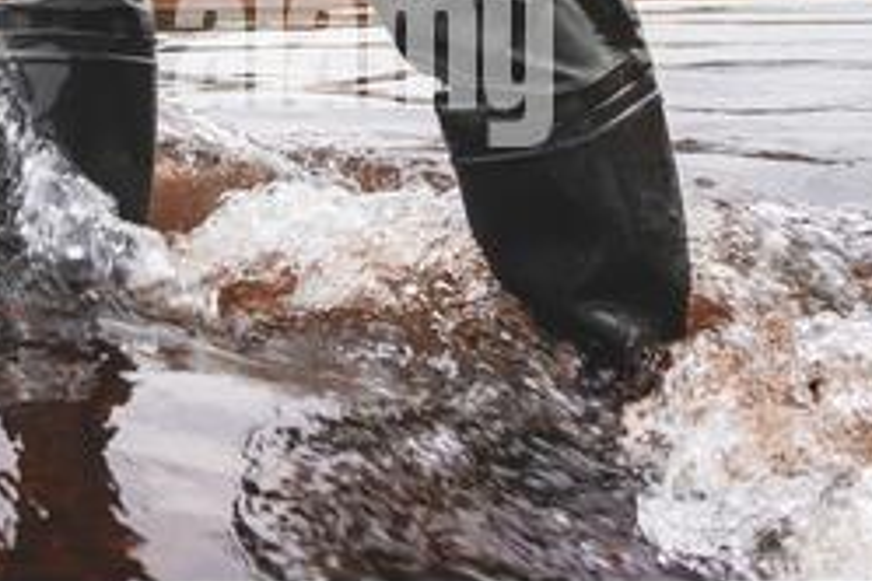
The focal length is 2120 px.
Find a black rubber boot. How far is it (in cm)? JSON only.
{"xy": [586, 222], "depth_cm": 165.5}
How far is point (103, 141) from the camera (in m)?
1.705
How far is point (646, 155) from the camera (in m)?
1.658
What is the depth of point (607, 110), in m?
1.656
